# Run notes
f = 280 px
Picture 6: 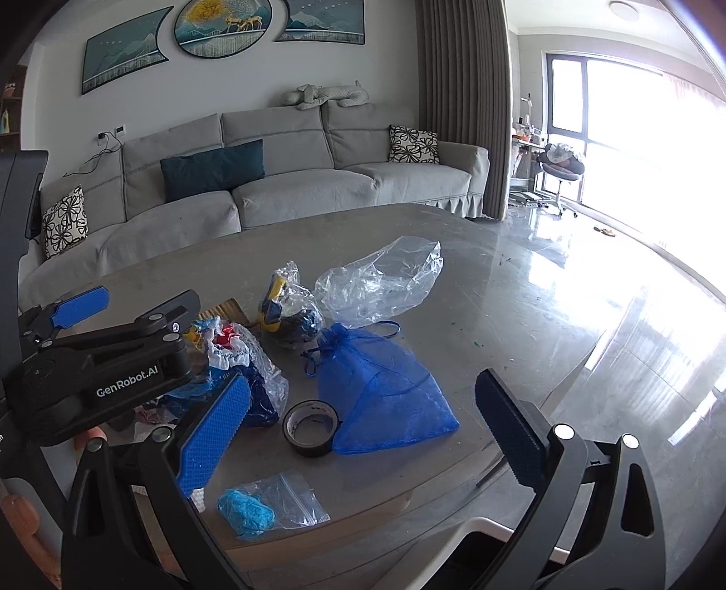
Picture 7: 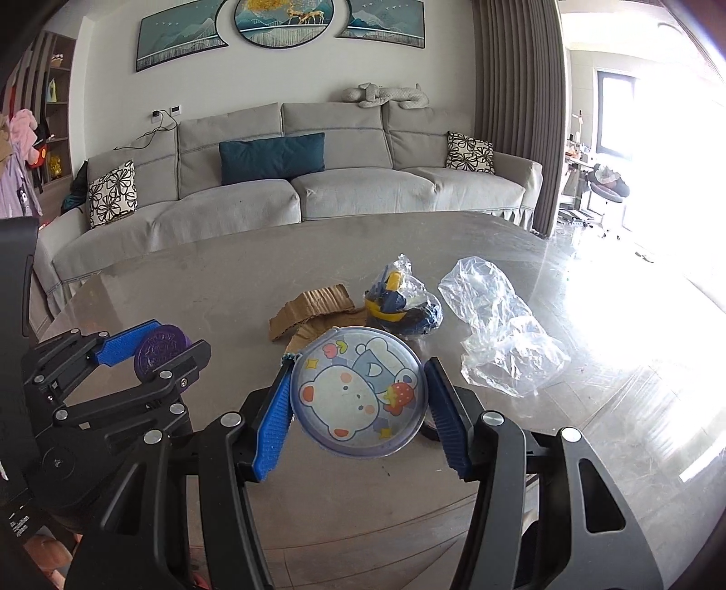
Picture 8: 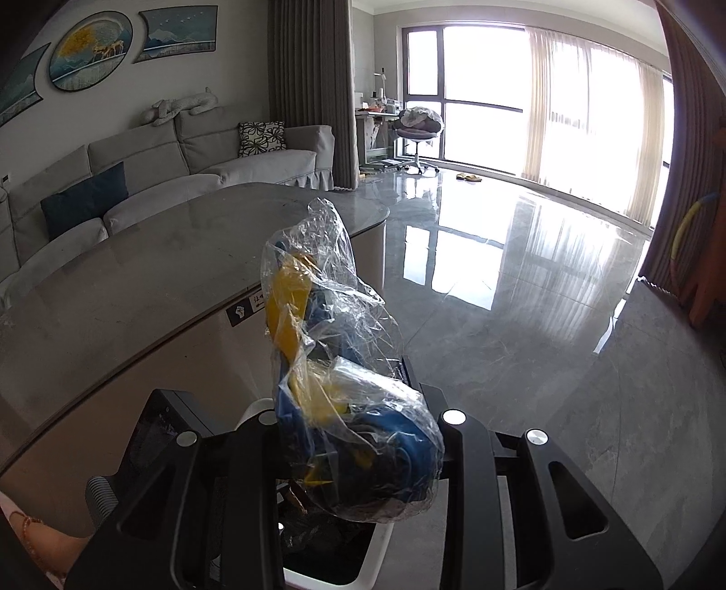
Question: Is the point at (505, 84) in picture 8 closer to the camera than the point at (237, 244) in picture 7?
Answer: no

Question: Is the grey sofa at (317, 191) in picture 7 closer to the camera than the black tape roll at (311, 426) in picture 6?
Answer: no

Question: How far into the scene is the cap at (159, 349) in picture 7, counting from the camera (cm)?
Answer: roughly 13.8 cm

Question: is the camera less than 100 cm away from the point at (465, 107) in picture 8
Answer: no

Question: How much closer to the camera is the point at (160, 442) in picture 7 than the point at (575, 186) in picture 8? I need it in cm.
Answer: 231.7 cm

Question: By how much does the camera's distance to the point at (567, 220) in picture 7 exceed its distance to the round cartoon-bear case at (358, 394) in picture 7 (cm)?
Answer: roughly 223.3 cm

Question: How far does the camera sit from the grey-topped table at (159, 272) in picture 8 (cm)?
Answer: roughly 34.2 cm

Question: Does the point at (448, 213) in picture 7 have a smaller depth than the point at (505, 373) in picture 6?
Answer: no

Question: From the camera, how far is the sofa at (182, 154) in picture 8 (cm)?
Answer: roughly 151.1 cm

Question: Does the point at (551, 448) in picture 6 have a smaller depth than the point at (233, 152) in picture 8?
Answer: yes

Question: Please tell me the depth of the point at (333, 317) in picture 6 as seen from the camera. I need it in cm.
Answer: roughly 29.6 cm

